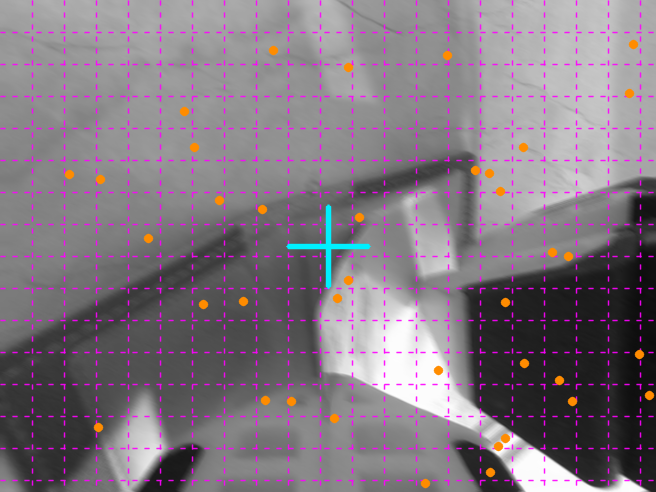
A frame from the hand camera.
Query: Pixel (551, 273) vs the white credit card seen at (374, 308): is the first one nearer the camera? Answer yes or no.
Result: Yes
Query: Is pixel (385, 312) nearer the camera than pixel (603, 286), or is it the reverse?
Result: Pixel (603, 286) is the nearer one.
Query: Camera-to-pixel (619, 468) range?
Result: The depth is 9.5 cm.
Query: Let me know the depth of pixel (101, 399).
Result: The camera is 9.8 cm from pixel (101, 399).
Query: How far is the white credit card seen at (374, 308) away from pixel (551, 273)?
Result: Around 6.1 cm.
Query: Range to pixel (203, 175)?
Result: That's 9.8 cm.
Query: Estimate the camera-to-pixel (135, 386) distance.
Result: The camera is 10.2 cm from pixel (135, 386).
